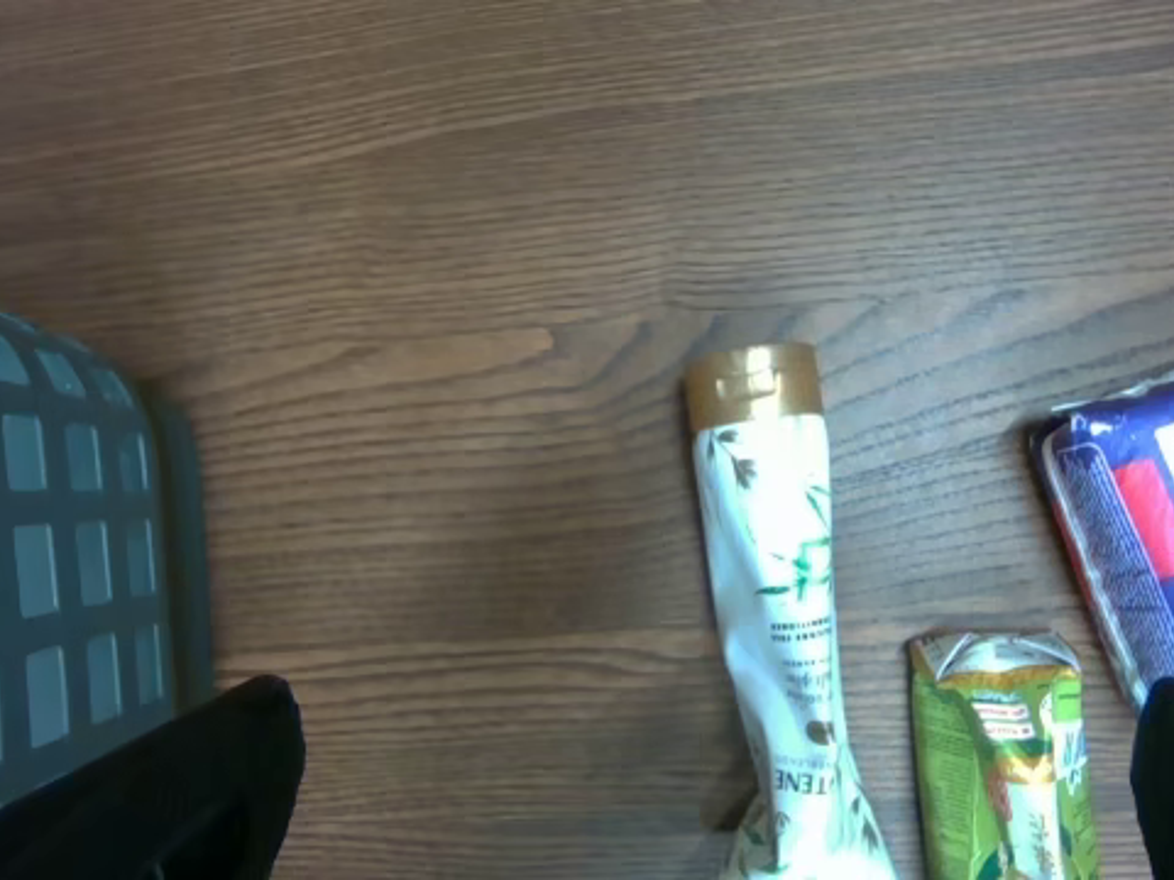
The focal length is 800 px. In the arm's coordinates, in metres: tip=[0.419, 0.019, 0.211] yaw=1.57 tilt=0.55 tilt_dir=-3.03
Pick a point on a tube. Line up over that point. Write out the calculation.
Tube: at (810, 834)
Where the gripper would land: (732, 587)
Offset right in the image: about 0.026 m
Offset up in the image: about -0.075 m
Image right, in the arm's axes = (cos(yaw), sin(yaw)) = (cos(1.57), sin(1.57)) = (0.001, 1.000)
Image up, in the arm's axes = (-sin(yaw), cos(yaw)) = (-1.000, 0.001)
Move = offset right * image right + offset up * image up = 0.026 * (0.001, 1.000) + (-0.075) * (-1.000, 0.001) = (0.075, 0.026) m
Goal = tip + move = (0.419, 0.019) + (0.075, 0.026) = (0.494, 0.045) m
Length of the move = sqrt(0.075^2 + 0.026^2) = 0.079 m
Lined up before moving (within 0.02 m)? 0.079 >= 0.02, so no
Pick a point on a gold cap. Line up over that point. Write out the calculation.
Gold cap: at (752, 382)
Where the gripper would land: (732, 587)
Offset right in the image: about 0.006 m
Offset up in the image: about 0.069 m
Image right, in the arm's axes = (cos(yaw), sin(yaw)) = (cos(1.57), sin(1.57)) = (0.001, 1.000)
Image up, in the arm's axes = (-sin(yaw), cos(yaw)) = (-1.000, 0.001)
Move = offset right * image right + offset up * image up = 0.006 * (0.001, 1.000) + 0.069 * (-1.000, 0.001) = (-0.069, 0.006) m
Goal = tip + move = (0.419, 0.019) + (-0.069, 0.006) = (0.350, 0.025) m
Length of the move = sqrt((-0.069)^2 + 0.006^2) = 0.069 m
Lined up before moving (within 0.02 m)? 0.069 >= 0.02, so no
